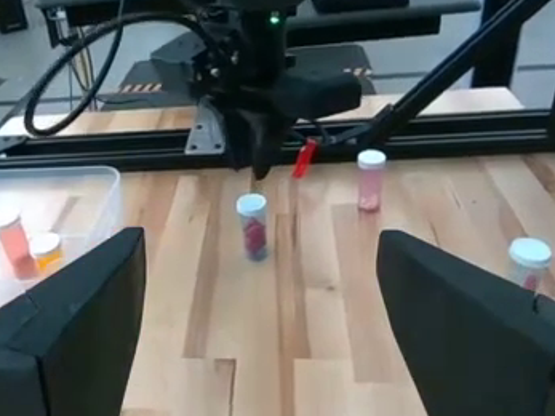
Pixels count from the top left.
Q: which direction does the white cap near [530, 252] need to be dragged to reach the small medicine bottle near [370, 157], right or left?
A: left
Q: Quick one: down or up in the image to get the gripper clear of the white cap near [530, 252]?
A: up
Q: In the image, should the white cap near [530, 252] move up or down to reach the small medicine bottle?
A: up
